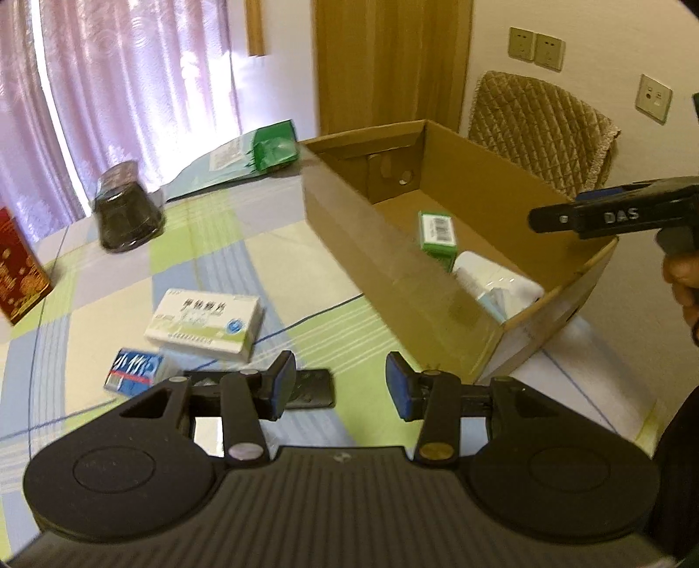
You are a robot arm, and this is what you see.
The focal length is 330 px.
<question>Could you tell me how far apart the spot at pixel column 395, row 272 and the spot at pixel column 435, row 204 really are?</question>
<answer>approx. 275 millimeters</answer>
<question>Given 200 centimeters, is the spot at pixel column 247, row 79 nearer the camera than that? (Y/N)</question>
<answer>Y</answer>
